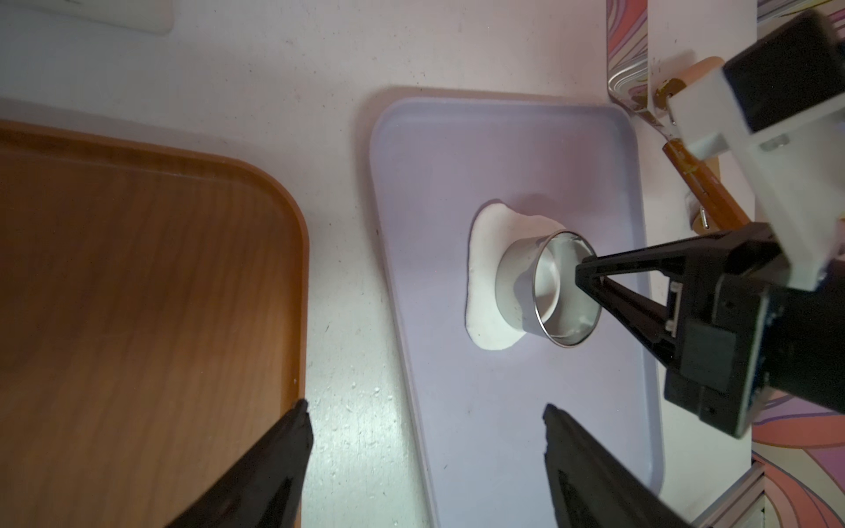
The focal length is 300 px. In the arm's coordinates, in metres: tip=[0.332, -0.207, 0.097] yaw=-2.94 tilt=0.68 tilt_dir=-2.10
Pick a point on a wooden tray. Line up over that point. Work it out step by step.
Wooden tray: pixel (137, 274)
Spot straight below the gripper: (353, 357)
Offset right in the image ≈ -0.092 m
Offset up in the image ≈ 0.045 m
Image right, in the arm's axes = (cos(yaw), sin(yaw)) = (cos(-2.94), sin(-2.94)) = (-0.980, -0.200)
Image up, in the arm's axes = (-sin(yaw), cos(yaw)) = (0.200, -0.980)
Move = offset right * image right + offset up * image up = -0.092 * (-0.980, -0.200) + 0.045 * (0.200, -0.980) = (0.099, -0.026) m
Goal = tip + move = (0.332, -0.207) + (0.099, -0.026) = (0.431, -0.233) m
Distance to move = sqrt(0.099^2 + (-0.026)^2) = 0.102 m
Lined up before the move (within 0.02 m)? 0.102 >= 0.02, so no
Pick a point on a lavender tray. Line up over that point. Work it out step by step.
Lavender tray: pixel (502, 137)
Spot straight below the gripper: (353, 357)
Offset right in the image ≈ 0.109 m
Offset up in the image ≈ 0.137 m
Image right, in the arm's axes = (cos(yaw), sin(yaw)) = (cos(-2.94), sin(-2.94)) = (-0.980, -0.200)
Image up, in the arm's axes = (-sin(yaw), cos(yaw)) = (0.200, -0.980)
Move = offset right * image right + offset up * image up = 0.109 * (-0.980, -0.200) + 0.137 * (0.200, -0.980) = (-0.079, -0.156) m
Goal = tip + move = (0.332, -0.207) + (-0.079, -0.156) = (0.253, -0.363) m
Distance to move = sqrt((-0.079)^2 + (-0.156)^2) = 0.175 m
Lined up before the move (within 0.02 m)? 0.175 >= 0.02, so no
